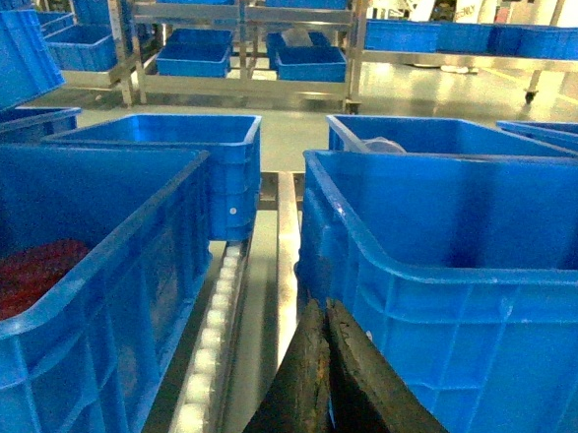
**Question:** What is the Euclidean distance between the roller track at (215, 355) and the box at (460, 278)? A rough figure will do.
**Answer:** 29 centimeters

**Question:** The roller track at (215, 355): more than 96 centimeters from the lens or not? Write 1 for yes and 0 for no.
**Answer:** 0

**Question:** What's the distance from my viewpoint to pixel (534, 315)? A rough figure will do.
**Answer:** 22 centimeters

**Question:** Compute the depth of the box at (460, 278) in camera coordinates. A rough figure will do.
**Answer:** 20 centimeters

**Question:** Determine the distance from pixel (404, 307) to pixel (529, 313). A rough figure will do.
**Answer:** 7 centimeters

